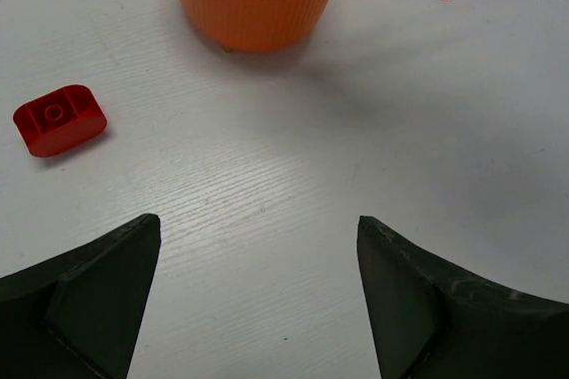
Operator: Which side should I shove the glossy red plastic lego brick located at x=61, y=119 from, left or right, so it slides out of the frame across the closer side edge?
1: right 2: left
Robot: 1
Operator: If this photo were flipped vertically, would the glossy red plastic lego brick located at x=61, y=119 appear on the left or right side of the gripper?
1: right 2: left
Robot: 2
